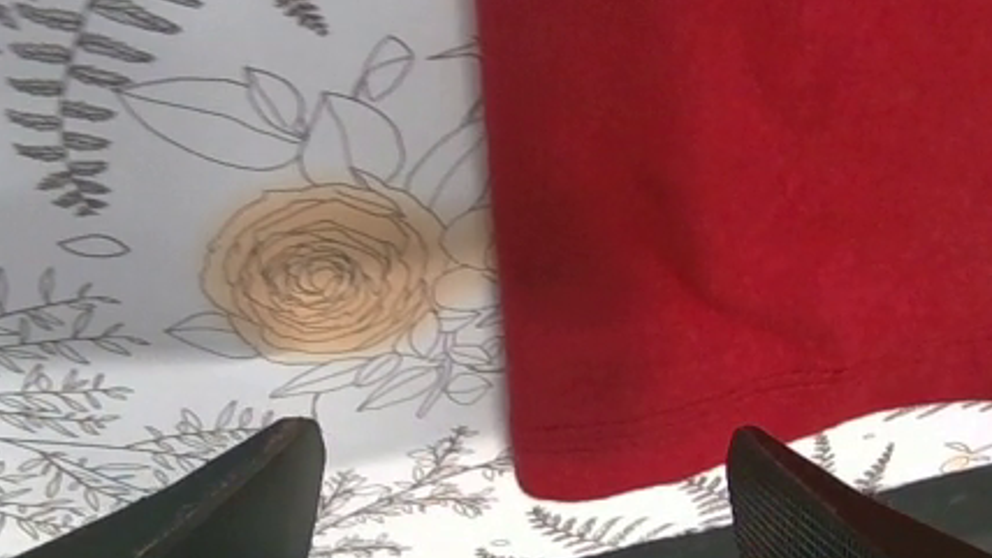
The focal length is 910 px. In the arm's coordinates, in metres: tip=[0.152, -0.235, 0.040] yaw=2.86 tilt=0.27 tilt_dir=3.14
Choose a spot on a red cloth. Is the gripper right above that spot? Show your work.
Red cloth: pixel (884, 63)
Going straight down, the gripper lands at: (478, 320)
Gap right in the image ≈ 0.066 m
Gap up in the image ≈ 0.046 m
Image right, in the arm's axes = (cos(yaw), sin(yaw)) = (cos(2.86), sin(2.86)) = (-0.961, 0.278)
Image up, in the arm's axes = (-sin(yaw), cos(yaw)) = (-0.278, -0.961)
Move = gap right * image right + gap up * image up = 0.066 * (-0.961, 0.278) + 0.046 * (-0.278, -0.961) = (-0.076, -0.026) m
New position = tip + move = (0.152, -0.235) + (-0.076, -0.026) = (0.076, -0.261) m
Length of the move = sqrt((-0.076)^2 + (-0.026)^2) = 0.080 m
Lined up (within 0.02 m)? 0.080 >= 0.02, so no
